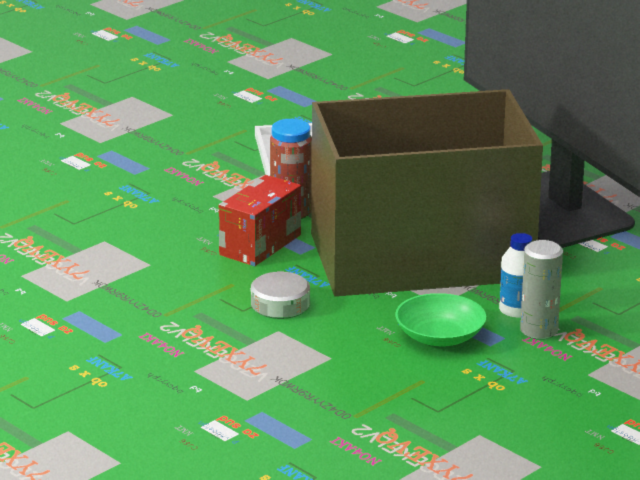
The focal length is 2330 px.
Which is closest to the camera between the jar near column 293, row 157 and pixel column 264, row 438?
Pixel column 264, row 438 is nearer.

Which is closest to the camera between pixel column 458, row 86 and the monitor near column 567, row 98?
The monitor near column 567, row 98 is nearer.

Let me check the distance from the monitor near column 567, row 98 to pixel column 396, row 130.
That's roughly 0.26 m.

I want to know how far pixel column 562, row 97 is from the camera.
Estimated at 3.52 m.

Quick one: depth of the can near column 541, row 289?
3.22 m or so.

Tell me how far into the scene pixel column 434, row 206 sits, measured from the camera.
Maybe 3.33 m.

